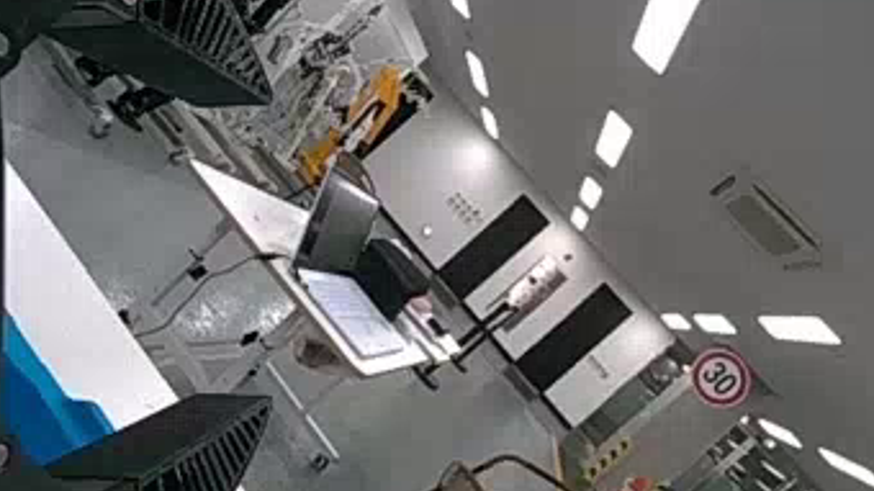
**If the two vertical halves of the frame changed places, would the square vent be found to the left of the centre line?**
Yes.

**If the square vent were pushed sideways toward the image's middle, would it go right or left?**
Left.

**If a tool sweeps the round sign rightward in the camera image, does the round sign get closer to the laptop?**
No.

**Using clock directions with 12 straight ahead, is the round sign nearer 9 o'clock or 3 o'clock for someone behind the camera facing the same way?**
3 o'clock.

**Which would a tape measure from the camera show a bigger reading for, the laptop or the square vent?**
The square vent.

